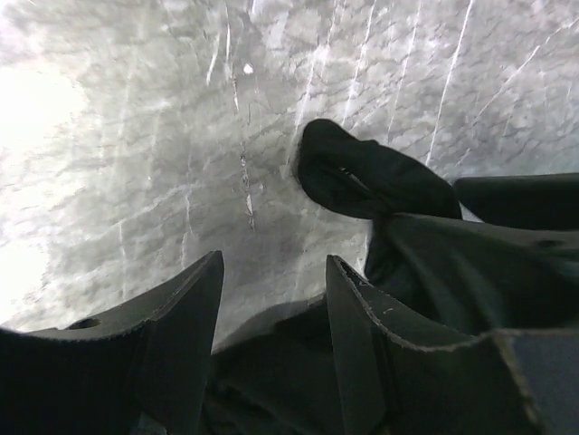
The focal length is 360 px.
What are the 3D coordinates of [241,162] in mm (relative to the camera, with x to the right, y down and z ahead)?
(-25, -31, 190)

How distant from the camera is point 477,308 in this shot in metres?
0.153

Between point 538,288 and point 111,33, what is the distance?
20.0cm

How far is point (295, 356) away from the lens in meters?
0.195

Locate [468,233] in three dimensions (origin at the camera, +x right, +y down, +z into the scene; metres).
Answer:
(0.075, 0.006, 0.147)

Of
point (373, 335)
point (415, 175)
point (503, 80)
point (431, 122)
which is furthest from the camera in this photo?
point (503, 80)

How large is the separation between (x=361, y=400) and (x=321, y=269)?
0.492 ft

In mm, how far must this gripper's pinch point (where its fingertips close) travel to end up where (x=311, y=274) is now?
78

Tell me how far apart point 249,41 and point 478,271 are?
6.06 inches

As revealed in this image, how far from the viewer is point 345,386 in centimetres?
9.7

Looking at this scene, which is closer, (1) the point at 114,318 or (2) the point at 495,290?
(1) the point at 114,318

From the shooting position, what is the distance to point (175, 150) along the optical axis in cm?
17.4

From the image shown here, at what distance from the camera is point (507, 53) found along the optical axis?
0.864ft

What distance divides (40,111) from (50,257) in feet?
0.211

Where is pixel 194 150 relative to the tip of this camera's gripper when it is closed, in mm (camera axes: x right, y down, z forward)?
(-42, -52, 29)

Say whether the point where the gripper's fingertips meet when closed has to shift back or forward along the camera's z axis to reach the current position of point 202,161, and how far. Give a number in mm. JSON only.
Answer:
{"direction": "forward", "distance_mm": 31}

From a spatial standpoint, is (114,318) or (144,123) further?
(144,123)

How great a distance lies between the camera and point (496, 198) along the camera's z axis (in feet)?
0.658

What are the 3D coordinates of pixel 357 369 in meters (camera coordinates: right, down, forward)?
(0.016, 0.034, 0.080)

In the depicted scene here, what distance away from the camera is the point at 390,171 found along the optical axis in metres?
0.203

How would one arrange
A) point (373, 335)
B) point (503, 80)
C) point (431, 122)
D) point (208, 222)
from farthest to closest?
point (503, 80)
point (431, 122)
point (208, 222)
point (373, 335)

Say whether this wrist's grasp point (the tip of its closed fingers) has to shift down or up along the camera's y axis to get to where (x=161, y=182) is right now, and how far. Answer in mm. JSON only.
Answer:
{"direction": "up", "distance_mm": 36}

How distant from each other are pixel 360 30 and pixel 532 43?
0.539 feet

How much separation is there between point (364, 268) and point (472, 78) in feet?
0.517

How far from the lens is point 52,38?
14.5cm

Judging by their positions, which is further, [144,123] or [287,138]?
[287,138]

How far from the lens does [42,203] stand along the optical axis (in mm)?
154
